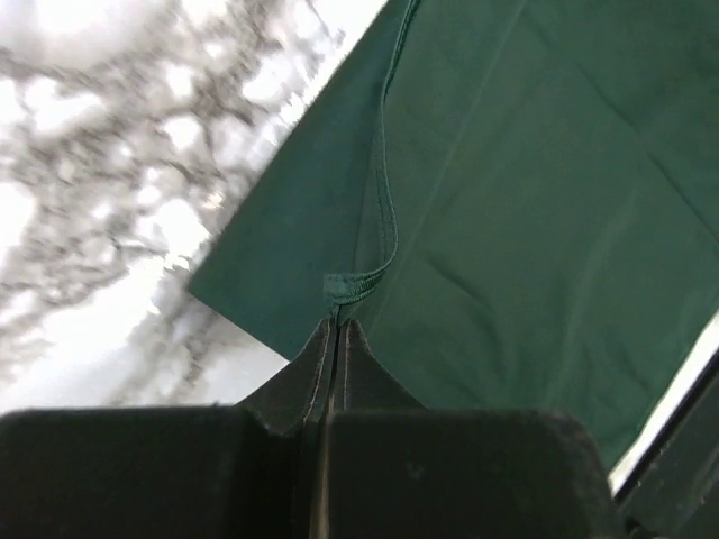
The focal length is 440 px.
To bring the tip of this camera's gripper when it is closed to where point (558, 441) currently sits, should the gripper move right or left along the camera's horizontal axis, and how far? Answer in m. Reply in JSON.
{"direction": "right", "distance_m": 0.021}

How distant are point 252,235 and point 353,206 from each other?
58 mm

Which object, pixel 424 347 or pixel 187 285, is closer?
pixel 187 285

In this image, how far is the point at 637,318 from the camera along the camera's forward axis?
12.31 inches

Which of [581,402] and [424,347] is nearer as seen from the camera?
[424,347]

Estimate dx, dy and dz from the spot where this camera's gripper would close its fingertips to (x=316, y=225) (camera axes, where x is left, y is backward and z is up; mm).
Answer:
(19, -91, 46)

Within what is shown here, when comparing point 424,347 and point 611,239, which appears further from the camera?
point 611,239

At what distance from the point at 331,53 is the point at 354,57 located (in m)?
0.012

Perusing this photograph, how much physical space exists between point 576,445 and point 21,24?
0.867 feet

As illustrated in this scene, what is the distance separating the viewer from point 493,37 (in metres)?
0.256

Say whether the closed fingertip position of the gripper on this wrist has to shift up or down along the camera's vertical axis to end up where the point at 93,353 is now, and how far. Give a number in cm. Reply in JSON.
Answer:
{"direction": "down", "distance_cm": 2.1}

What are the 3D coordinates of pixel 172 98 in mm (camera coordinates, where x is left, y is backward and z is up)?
(94, -215, 87)

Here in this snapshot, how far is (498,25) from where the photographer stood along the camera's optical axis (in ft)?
0.840

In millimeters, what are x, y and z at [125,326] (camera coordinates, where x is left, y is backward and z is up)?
(120, -221, -26)

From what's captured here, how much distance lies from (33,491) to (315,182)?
0.218 meters

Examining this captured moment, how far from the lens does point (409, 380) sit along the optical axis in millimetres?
267

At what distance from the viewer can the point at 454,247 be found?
266mm

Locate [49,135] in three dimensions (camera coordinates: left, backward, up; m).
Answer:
(0.145, -0.202, 0.065)

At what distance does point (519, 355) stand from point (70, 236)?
0.872 feet

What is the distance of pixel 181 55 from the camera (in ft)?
0.701

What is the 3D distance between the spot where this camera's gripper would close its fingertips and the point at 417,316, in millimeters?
121

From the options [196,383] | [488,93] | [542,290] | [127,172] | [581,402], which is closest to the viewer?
[127,172]

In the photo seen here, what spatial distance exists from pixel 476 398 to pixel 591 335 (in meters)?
0.095

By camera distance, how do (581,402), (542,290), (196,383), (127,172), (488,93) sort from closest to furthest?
(127,172) < (196,383) < (488,93) < (542,290) < (581,402)

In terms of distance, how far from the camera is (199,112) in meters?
0.219

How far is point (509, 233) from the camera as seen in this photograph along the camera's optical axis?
0.275 m

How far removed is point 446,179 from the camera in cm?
25.8
